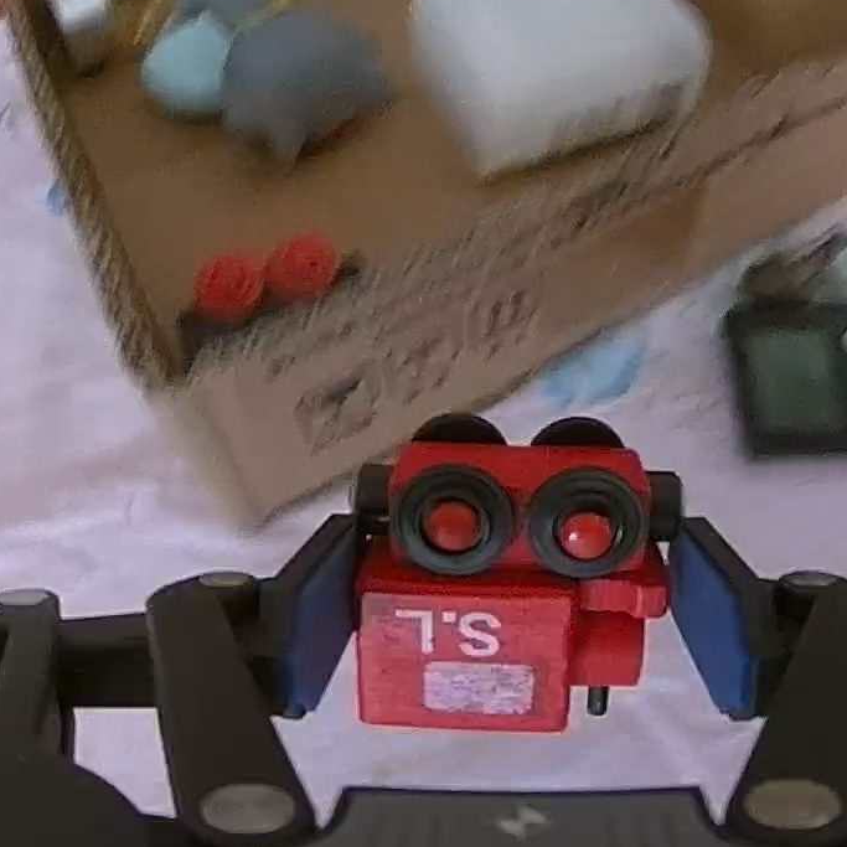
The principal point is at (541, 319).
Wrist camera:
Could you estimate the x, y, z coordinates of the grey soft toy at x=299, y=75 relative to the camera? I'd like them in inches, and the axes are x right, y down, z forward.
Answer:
[-2.7, -3.0, 10.8]
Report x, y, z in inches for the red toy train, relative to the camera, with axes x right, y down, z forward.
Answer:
[0.0, 1.5, 5.1]
